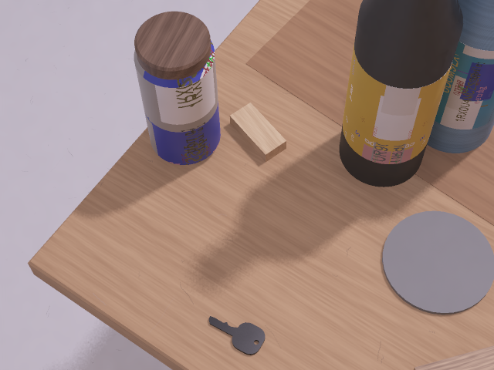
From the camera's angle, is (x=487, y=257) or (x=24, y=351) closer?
(x=487, y=257)

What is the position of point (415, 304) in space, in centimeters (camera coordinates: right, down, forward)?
(13.9, 9.9, 73.2)

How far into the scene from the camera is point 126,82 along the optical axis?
1.949 metres

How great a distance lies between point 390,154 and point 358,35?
0.127 meters

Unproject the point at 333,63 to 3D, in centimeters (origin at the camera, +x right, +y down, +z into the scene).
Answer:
(8.4, -11.8, 85.9)

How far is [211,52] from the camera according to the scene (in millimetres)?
708

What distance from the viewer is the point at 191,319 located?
0.733 meters

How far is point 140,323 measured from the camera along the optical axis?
2.400ft

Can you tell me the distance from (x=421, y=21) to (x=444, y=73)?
6.6 centimetres

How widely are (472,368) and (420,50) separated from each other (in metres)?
0.249

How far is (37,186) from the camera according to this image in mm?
1823

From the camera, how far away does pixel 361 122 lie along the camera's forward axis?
0.721 metres

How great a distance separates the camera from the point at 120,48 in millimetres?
1995

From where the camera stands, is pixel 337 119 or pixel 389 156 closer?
pixel 389 156

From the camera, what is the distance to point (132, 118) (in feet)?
6.241

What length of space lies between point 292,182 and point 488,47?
8.42 inches

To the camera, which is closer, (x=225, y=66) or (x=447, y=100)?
(x=447, y=100)
